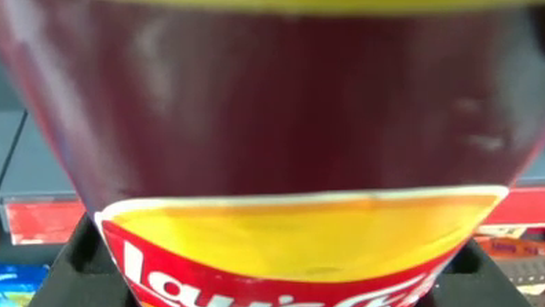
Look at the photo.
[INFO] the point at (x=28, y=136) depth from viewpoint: 45.4 centimeters.
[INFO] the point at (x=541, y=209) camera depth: 45.1 centimeters.
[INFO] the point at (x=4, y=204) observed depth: 40.0 centimeters.
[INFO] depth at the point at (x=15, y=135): 45.4 centimeters.
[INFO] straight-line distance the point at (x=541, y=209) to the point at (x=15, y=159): 51.9 centimeters.
